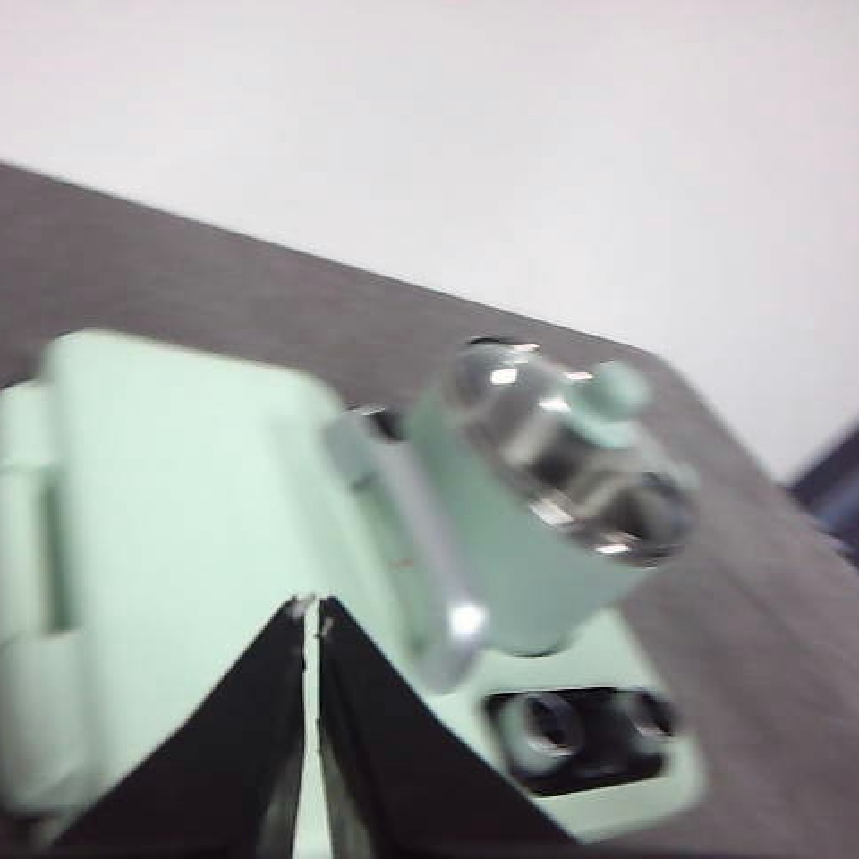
Relative to the jaws, the side-to-side position of the lid is 12.5 centimetres to the right.
